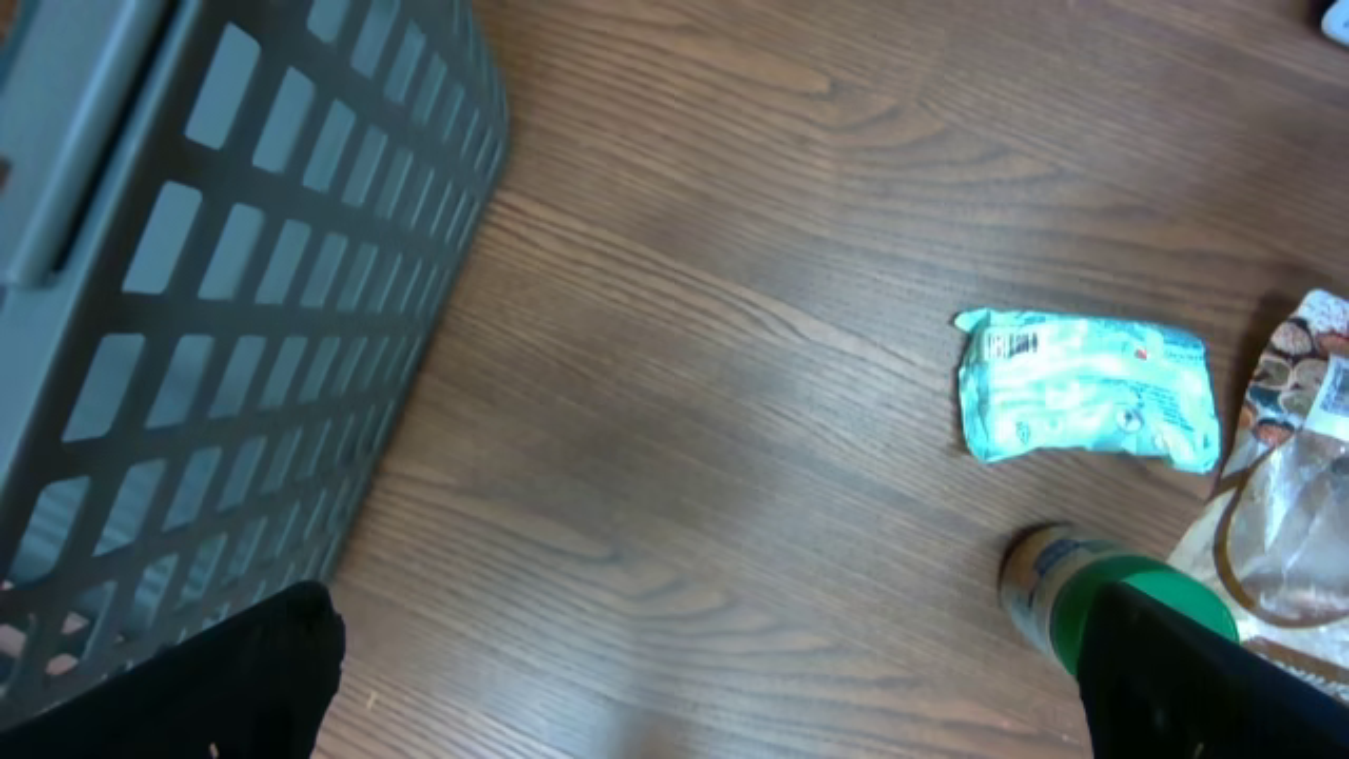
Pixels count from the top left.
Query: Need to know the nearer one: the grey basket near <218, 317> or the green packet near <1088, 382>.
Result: grey basket
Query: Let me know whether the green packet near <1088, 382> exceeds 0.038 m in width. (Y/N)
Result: Y
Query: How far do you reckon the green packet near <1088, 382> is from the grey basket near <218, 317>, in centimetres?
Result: 36.2
